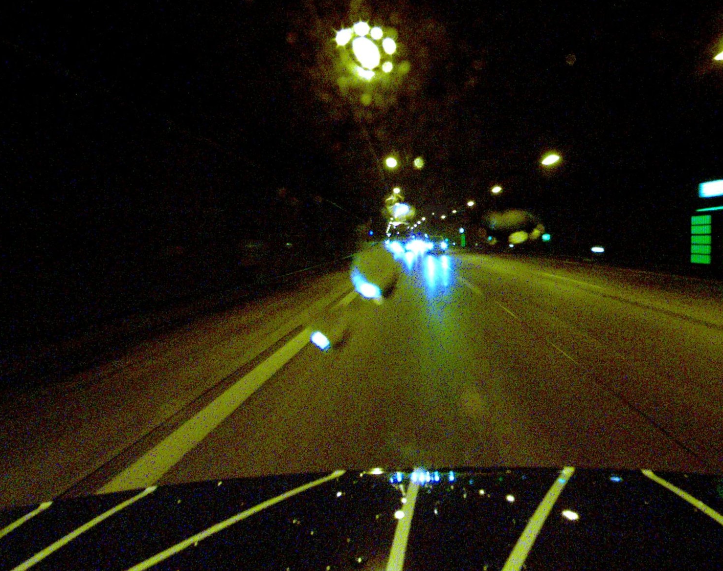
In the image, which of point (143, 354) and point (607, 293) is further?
point (607, 293)

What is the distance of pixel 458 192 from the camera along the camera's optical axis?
31691 mm

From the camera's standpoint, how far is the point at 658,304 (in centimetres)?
932

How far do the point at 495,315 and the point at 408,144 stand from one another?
8690mm

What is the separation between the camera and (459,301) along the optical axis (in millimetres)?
11389

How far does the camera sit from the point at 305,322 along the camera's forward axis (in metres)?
9.72

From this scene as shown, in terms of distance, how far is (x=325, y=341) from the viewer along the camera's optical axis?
25.6 feet

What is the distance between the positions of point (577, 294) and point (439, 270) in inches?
433

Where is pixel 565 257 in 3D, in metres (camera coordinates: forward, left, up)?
(26.83, -12.91, 1.70)

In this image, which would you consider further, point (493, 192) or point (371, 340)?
point (493, 192)

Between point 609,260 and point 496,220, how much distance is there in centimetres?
2999

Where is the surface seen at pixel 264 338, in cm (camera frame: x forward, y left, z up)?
(837, 169, -93)

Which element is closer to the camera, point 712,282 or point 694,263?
point 712,282

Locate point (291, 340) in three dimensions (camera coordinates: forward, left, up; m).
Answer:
(8.02, 1.17, -0.93)

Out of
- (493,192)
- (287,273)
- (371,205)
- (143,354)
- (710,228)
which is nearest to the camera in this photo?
(143,354)

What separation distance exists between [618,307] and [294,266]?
14.8 metres

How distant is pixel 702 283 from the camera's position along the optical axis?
12275 mm

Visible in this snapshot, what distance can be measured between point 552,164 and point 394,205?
27460 mm

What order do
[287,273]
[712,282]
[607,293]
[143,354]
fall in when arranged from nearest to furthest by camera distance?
1. [143,354]
2. [607,293]
3. [712,282]
4. [287,273]

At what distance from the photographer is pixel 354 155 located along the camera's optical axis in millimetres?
17872

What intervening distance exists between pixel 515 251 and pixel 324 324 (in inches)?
1337

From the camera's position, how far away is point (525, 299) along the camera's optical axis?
36.2 ft

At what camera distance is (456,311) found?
32.7 feet
